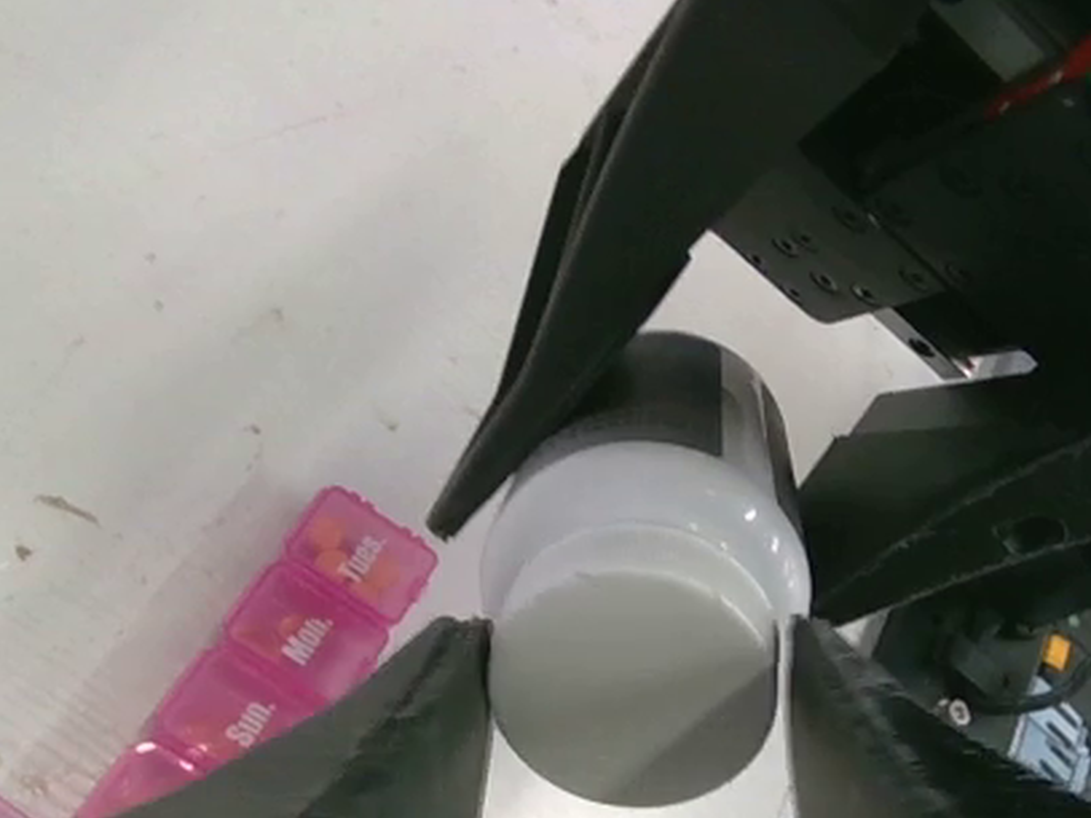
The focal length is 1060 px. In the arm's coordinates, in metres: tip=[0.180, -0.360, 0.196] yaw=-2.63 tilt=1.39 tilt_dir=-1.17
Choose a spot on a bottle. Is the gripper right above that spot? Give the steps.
Bottle: at (644, 567)
Where the gripper would land: (637, 639)
Error right in the image: about -0.009 m
Error up in the image: about 0.002 m
Image right, in the arm's axes = (cos(yaw), sin(yaw)) = (cos(-2.63), sin(-2.63)) = (-0.872, -0.490)
Image up, in the arm's axes = (-sin(yaw), cos(yaw)) = (0.490, -0.872)
Move = error right * image right + error up * image up = -0.009 * (-0.872, -0.490) + 0.002 * (0.490, -0.872) = (0.009, 0.003) m
Goal = tip + move = (0.180, -0.360) + (0.009, 0.003) = (0.189, -0.357) m
Length of the move = sqrt(0.009^2 + 0.003^2) = 0.009 m
Lined up (within 0.02 m)? 0.009 < 0.02, so yes
